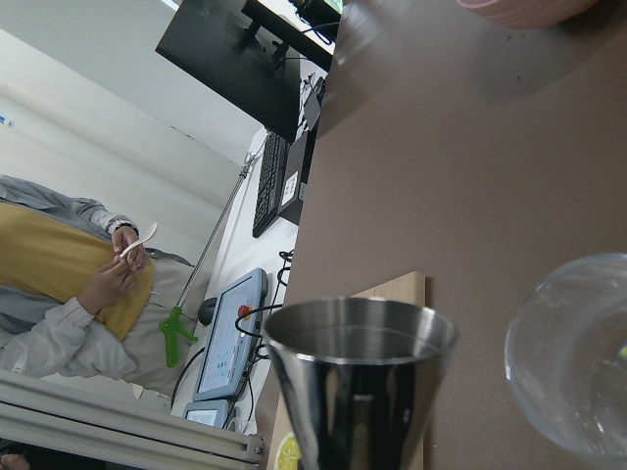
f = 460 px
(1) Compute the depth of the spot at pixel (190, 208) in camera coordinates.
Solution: About 264.0 cm
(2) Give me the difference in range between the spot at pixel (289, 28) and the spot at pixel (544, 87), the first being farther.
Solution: About 57.2 cm
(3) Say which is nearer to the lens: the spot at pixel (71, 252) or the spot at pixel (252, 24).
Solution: The spot at pixel (252, 24)
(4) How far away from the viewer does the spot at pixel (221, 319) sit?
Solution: About 114.2 cm
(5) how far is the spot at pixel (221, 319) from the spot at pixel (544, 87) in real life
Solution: About 89.2 cm
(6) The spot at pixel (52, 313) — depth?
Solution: About 119.0 cm
